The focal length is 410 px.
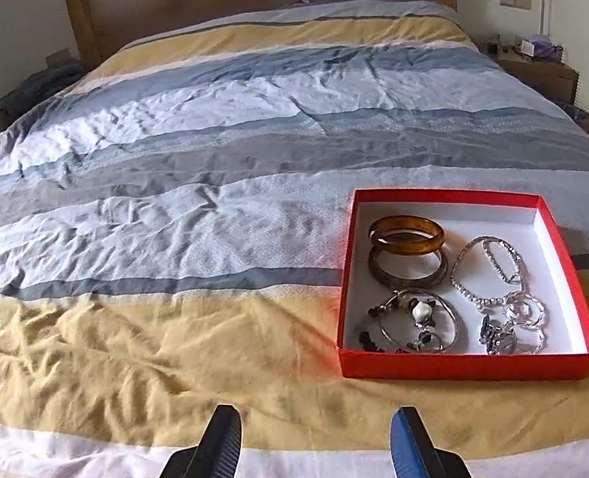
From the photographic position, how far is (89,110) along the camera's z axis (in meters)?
1.137

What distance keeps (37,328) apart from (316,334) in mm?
303

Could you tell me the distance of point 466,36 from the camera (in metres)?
1.318

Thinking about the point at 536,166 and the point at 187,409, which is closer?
the point at 187,409

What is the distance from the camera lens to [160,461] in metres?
0.249

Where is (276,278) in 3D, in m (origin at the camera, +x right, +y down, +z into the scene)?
(-0.017, 0.037, 0.384)

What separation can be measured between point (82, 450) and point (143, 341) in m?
0.118

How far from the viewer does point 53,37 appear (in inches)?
68.96

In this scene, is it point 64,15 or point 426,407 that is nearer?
point 426,407

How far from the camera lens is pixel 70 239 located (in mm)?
507

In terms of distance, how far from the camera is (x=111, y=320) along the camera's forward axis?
37.4 cm

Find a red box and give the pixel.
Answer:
[464,370]

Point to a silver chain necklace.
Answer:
(487, 271)

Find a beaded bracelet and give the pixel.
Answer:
(412, 321)

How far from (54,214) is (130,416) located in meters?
0.434

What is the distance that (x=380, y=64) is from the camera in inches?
40.60

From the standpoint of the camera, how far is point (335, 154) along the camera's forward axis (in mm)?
563

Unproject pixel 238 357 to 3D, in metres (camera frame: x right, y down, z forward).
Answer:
(-0.046, 0.094, 0.314)

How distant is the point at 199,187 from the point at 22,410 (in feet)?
1.190

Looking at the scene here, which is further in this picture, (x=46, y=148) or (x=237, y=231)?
(x=46, y=148)
